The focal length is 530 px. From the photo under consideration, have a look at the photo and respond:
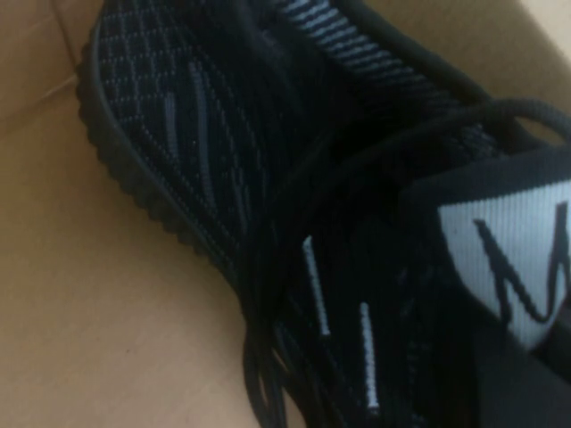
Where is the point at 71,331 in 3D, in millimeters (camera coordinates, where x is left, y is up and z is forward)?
(85, -46, 223)

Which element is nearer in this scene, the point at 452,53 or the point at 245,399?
the point at 452,53

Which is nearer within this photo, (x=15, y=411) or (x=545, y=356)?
(x=545, y=356)

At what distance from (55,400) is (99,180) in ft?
0.306

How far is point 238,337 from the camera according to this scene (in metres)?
0.237

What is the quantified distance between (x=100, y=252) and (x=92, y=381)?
5.3 cm

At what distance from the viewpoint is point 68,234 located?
232mm

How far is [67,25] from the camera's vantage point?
0.227m

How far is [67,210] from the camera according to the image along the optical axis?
0.234 meters

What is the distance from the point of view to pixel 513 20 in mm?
167

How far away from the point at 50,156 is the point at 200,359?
4.37 inches

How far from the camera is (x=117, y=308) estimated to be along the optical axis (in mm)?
228

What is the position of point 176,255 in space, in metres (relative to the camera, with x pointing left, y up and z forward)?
(0.045, -0.016, 0.239)

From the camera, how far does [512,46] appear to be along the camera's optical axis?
170 mm

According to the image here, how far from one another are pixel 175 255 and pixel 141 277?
1.7 centimetres

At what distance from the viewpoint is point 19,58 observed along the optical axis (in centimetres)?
22.4

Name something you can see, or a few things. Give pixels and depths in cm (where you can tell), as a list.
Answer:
- box floor (99,295): 22.8 cm
- shoe (268,178)

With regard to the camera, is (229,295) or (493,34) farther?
(229,295)
